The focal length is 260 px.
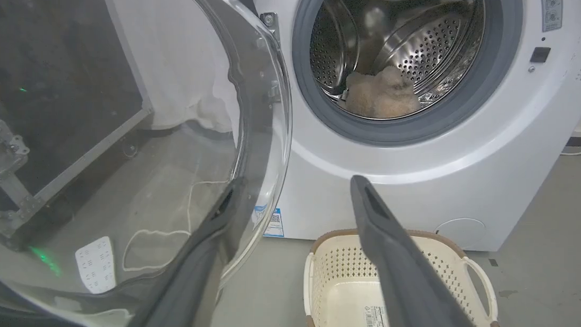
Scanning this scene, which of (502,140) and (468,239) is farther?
(468,239)

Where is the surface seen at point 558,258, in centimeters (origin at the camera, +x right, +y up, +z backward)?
(67.4, -24.0, -58.9)

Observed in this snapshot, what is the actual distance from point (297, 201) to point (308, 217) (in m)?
0.056

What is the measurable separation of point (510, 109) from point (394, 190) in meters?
0.248

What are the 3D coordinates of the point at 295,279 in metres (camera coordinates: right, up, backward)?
(0.011, -0.283, -0.628)

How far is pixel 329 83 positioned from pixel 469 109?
0.456 meters

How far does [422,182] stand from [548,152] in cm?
21.9

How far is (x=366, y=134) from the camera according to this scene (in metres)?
0.497

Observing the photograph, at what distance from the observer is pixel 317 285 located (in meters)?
0.537

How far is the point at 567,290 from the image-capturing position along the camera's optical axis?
0.527 metres

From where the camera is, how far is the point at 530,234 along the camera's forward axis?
0.655 m

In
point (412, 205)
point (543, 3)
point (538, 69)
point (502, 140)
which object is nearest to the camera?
point (543, 3)

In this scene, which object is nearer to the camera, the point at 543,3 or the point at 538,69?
the point at 543,3

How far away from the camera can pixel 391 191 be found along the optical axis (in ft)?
1.767

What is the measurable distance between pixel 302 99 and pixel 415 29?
1.492ft

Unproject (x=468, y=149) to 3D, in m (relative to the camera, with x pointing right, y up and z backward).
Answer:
(0.333, 0.027, -0.467)

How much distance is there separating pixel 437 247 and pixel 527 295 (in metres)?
0.265

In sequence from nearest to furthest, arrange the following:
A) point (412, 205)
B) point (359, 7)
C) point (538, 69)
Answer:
point (538, 69)
point (412, 205)
point (359, 7)

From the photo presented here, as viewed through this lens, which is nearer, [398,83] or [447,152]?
[447,152]

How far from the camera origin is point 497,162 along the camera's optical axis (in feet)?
1.491

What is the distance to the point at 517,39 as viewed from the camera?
0.354 m

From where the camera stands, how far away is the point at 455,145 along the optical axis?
46.9cm

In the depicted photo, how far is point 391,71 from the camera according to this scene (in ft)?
1.889
